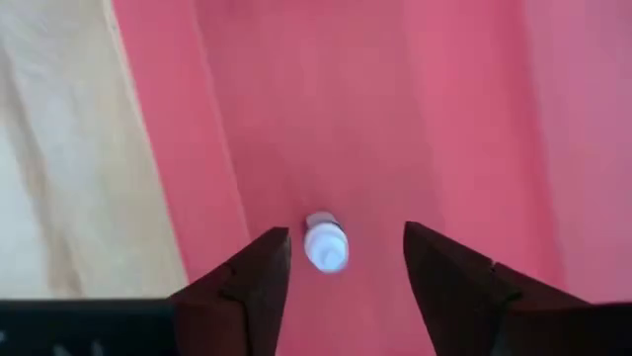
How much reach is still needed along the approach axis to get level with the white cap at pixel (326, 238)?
0.013 m
